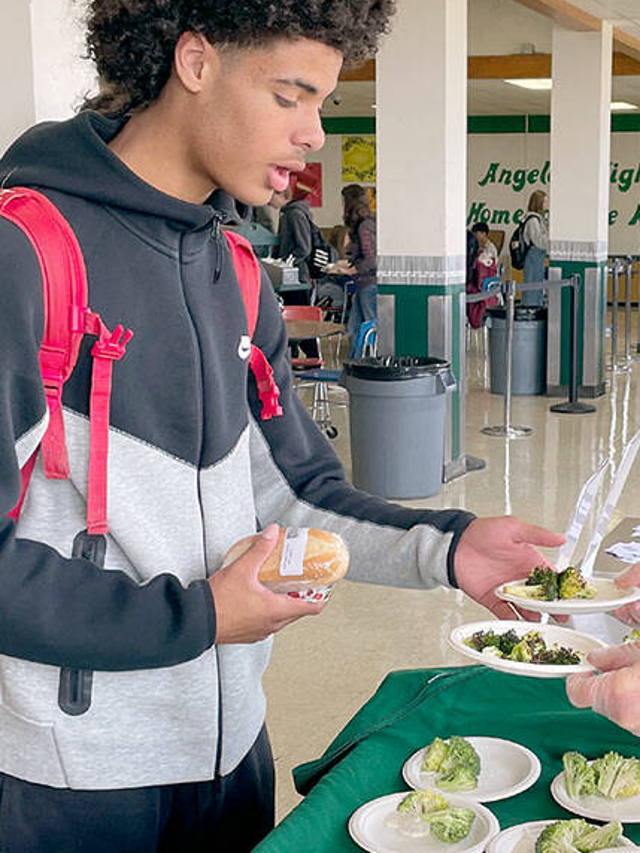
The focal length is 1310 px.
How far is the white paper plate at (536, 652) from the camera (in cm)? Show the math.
Edges: (453, 629), (603, 647)
Real size ≈ 22.9 cm
Size in pixels = sqrt((603 - 453)^2 + (647 - 629)^2) = 151 px
Distance from the camera = focal length * real size / size in pixels = 1310 * 22.9 / 151 = 198.7 cm
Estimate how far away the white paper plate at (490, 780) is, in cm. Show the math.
Edges: (412, 754), (538, 780)
Real size ≈ 17.0 cm
Size in pixels = sqrt((538 - 412)^2 + (780 - 754)^2) = 129 px
Distance from the camera = focal length * real size / size in pixels = 1310 * 17.0 / 129 = 172.6 cm
